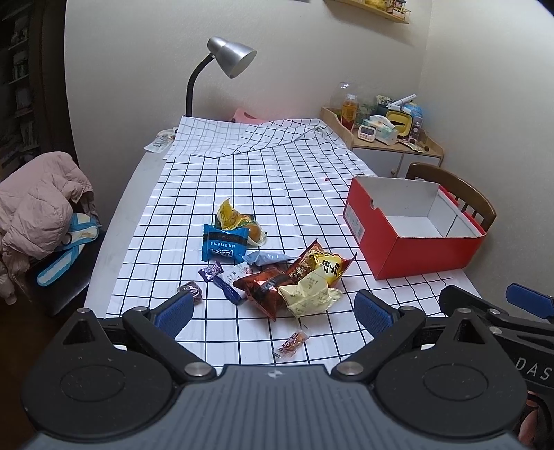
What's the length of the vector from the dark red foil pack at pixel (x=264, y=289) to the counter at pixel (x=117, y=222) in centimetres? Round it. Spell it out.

thirty-nine centimetres

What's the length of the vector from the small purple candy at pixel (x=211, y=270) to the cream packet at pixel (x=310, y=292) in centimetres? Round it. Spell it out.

eighteen centimetres

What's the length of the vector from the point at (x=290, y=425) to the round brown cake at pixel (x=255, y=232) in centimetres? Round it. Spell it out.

forty-six centimetres

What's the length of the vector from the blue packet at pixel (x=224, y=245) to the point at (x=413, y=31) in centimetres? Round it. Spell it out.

one hundred forty-nine centimetres

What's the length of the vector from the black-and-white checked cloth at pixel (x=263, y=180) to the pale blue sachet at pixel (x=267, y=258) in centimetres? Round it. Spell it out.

thirty-five centimetres

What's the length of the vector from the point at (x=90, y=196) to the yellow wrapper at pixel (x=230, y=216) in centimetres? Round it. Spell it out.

eighty-five centimetres

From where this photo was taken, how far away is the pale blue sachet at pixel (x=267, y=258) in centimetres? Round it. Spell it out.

forty-two centimetres

